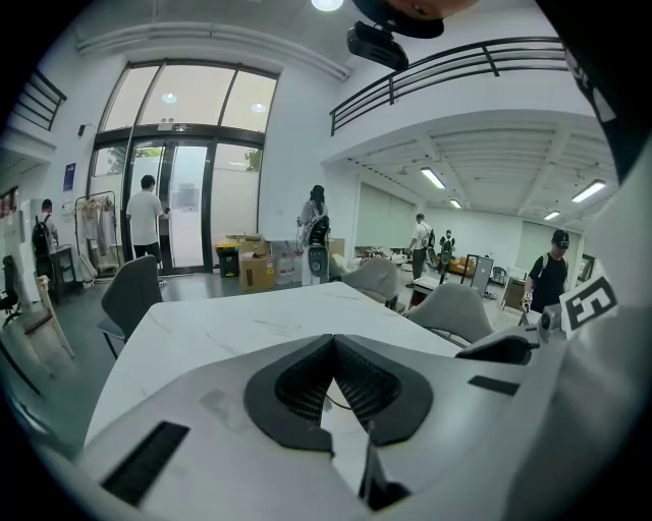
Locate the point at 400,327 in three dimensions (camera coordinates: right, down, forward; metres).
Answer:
(0.185, 0.174, 0.362)

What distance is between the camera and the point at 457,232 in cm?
468.0

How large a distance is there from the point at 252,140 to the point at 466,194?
5668 mm

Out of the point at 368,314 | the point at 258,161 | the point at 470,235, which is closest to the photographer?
the point at 368,314

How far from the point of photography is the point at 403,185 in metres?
4.353

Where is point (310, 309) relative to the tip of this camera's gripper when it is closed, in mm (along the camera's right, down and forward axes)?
(-62, 86, 308)

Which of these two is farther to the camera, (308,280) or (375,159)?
(375,159)

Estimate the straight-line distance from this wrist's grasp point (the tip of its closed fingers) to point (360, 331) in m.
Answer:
0.267

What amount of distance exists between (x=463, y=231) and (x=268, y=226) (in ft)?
20.613

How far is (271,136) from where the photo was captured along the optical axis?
2.231 m

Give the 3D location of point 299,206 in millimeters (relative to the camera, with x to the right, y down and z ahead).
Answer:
(-592, -1058, 2879)

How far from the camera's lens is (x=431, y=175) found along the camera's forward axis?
2415 mm

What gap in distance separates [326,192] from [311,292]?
9.987 ft

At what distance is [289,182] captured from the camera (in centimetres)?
265.9

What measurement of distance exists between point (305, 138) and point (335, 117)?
35.28 inches

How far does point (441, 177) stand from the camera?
116.47 inches

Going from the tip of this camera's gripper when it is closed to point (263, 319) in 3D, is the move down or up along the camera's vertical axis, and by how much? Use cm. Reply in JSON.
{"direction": "down", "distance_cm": 9.3}

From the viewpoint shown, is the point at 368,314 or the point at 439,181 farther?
the point at 439,181

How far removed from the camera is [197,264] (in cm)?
221.6

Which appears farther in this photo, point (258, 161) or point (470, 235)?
point (470, 235)

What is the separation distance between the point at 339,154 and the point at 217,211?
7.789ft

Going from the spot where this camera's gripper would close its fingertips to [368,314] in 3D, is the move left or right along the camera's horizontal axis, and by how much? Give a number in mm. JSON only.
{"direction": "right", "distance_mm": 102}

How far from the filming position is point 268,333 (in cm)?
30.6

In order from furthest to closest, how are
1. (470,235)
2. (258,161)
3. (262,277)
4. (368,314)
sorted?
1. (470,235)
2. (258,161)
3. (262,277)
4. (368,314)

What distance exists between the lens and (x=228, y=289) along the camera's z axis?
1.958m

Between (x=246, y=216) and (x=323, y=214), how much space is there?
1.579 metres

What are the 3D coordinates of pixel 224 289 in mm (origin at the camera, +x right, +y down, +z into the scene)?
(-1501, 421, 1945)
